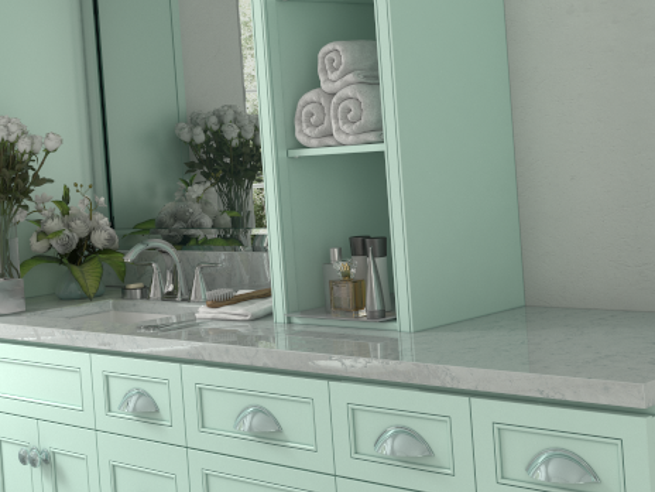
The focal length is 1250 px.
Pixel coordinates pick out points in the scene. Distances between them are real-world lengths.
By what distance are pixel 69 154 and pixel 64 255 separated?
1.55ft

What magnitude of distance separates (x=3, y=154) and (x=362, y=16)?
54.6 inches

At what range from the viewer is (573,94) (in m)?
3.10

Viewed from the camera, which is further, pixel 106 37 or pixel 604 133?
pixel 106 37

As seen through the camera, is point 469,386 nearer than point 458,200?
Yes

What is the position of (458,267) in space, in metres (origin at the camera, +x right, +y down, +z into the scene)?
(0.32, 0.05, 3.10)

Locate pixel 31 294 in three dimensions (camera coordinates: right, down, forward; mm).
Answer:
(-1039, 168, 4480)

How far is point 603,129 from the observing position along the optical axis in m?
3.05

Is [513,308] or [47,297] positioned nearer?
[513,308]

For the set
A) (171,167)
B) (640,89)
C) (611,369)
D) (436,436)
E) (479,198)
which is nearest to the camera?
(611,369)

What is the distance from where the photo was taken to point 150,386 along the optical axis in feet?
10.8

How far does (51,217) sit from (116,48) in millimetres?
659

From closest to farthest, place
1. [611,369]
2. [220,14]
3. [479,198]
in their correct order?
[611,369] < [479,198] < [220,14]

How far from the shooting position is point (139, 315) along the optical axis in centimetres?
414

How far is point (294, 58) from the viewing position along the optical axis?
10.9 ft

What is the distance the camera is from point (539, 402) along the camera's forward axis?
2.43 meters

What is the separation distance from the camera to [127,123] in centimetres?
448

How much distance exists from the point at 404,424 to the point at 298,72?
110 centimetres

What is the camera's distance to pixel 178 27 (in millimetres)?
4212

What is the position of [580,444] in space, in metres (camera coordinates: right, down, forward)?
(0.47, 0.37, 2.33)

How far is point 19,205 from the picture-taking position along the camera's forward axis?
13.6ft

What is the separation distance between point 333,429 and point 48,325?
1.19m

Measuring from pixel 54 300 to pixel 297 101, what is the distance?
1.42 meters
